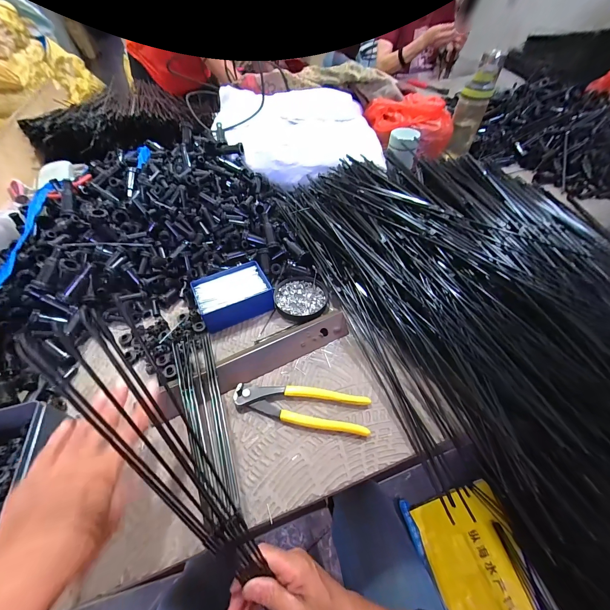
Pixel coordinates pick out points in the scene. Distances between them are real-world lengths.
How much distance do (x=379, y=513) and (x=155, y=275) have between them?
52.0 centimetres

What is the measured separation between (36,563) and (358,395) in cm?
30.2

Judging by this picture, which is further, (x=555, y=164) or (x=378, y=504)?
(x=555, y=164)

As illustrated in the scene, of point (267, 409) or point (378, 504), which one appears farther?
point (378, 504)

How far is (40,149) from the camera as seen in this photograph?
26.17 inches

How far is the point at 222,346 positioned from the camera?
421 millimetres

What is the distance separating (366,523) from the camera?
426mm

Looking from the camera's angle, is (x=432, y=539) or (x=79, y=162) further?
(x=432, y=539)

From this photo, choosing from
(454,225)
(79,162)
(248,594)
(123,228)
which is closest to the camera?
(248,594)

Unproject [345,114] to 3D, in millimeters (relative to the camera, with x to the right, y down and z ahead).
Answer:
(95, -451, 672)

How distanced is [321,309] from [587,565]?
102.4 cm

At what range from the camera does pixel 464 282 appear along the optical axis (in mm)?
398

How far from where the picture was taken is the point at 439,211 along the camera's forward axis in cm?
43.8

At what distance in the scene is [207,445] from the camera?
0.303 m

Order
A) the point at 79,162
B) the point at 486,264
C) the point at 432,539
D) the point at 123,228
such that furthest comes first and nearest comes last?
the point at 432,539, the point at 79,162, the point at 123,228, the point at 486,264

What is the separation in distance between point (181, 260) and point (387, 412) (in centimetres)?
40.1

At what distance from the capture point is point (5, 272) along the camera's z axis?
407mm

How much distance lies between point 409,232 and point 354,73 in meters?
0.490

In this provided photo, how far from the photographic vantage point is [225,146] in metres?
0.594

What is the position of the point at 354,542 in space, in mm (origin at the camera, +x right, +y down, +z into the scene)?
(73, 352, 422)

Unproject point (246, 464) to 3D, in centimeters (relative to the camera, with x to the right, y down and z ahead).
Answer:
(-6.5, 17.9, 31.8)

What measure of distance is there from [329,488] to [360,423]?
78mm

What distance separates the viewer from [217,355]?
41.1 cm
